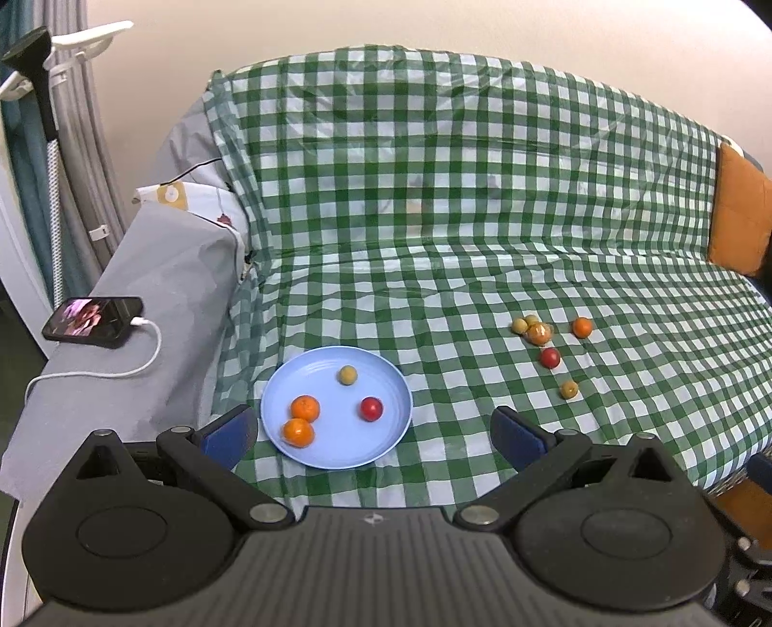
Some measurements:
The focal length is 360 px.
Operator: Does the width of the pale blue plate at column 347, row 441 fall short of 40 centimeters? Reply YES or NO.
Robot: YES
Operator: Hey, how would you shift the pale blue plate at column 347, row 441 so it ends up where the red fruit at column 371, row 408 is? Use the camera's left/right, up/down and forward/back. Measure in cm.
Robot: 3.0 right; 3.9 up; 1.5 forward
Operator: With the camera as the reference point, is the green-and-white checked cloth at column 424, row 199 farther or closer than the red fruit at column 371, row 408?
Robot: farther
Operator: If the robot picked up the green-and-white checked cloth at column 424, row 199 and carried it to the yellowish fruit at column 347, row 375, would that object end up farther from the camera or closer to it than where it started?
Robot: closer
